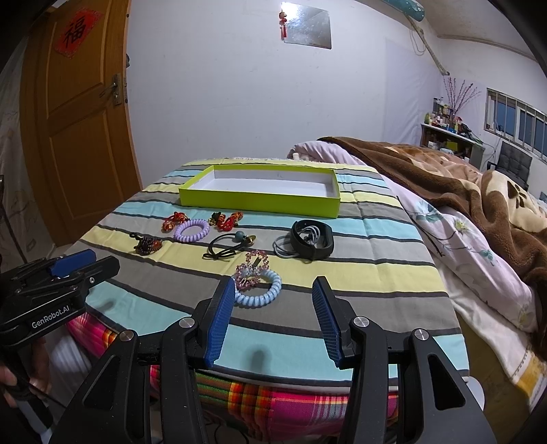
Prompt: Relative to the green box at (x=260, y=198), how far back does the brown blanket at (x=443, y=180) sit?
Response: Roughly 215 millimeters farther from the camera.

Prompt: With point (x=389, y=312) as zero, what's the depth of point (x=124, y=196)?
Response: Point (x=124, y=196) is 847 millimeters farther back.

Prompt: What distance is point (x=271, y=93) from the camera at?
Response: Somewhere near 1252 millimeters.

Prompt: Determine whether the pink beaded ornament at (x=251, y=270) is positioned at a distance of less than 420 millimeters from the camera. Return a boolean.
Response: true

